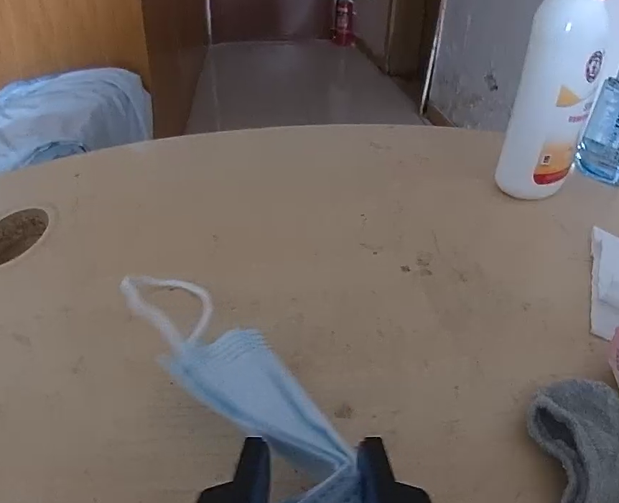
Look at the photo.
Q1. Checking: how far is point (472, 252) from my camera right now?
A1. Around 22.5 centimeters.

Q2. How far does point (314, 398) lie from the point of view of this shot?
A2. Approximately 15.6 centimeters.

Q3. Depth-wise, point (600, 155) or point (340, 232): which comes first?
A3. Point (340, 232) is nearer the lens.

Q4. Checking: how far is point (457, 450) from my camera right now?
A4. Maybe 14.0 centimeters.

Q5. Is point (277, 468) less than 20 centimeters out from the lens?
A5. Yes.

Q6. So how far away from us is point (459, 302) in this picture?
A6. Somewhere near 19.6 centimeters.

